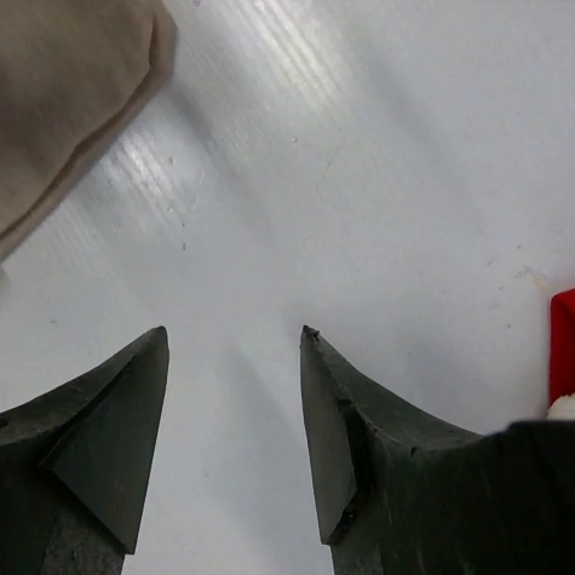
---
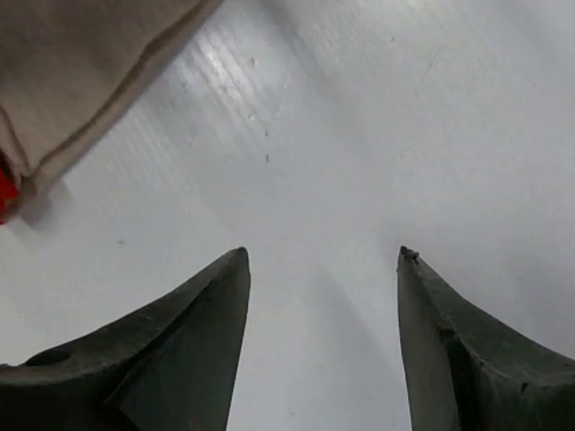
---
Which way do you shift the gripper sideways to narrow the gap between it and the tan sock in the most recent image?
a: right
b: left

b

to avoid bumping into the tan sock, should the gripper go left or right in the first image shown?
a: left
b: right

b

